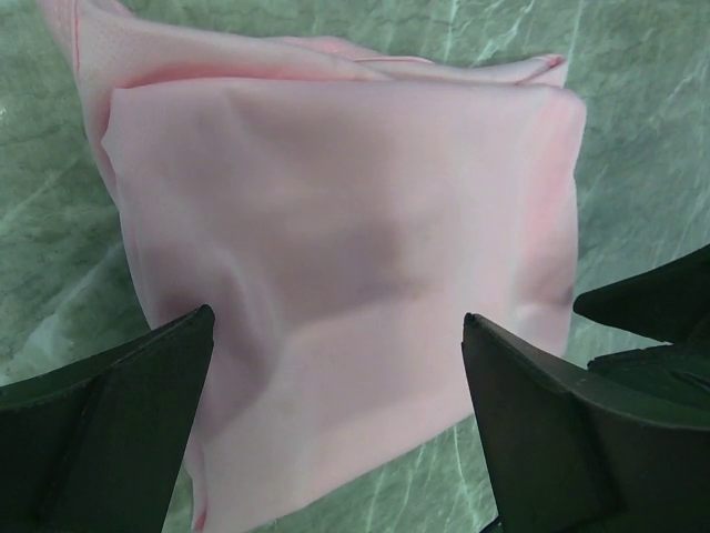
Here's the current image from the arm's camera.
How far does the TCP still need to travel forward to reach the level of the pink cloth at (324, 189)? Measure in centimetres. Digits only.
5
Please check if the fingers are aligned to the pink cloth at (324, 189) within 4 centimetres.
Yes.
